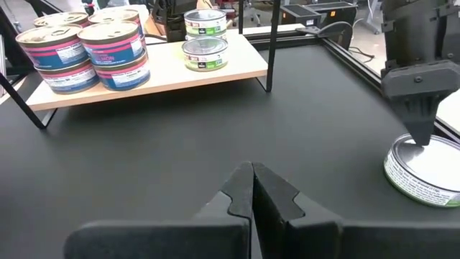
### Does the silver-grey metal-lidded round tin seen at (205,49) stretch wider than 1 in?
yep

